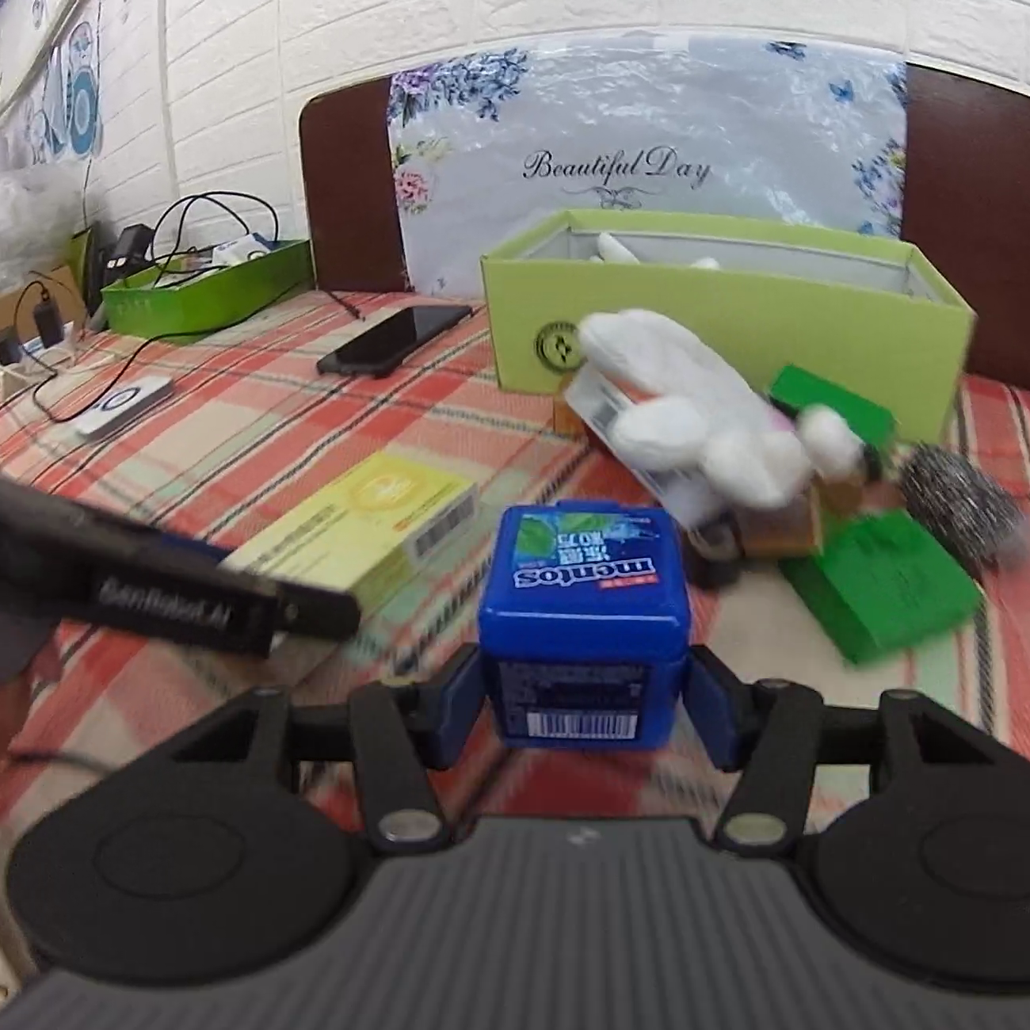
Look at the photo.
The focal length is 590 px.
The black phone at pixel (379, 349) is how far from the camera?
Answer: Approximately 42.6 centimeters.
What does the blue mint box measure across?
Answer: Approximately 4.2 centimeters.
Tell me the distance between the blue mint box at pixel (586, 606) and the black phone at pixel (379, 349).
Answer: Approximately 37.7 centimeters.
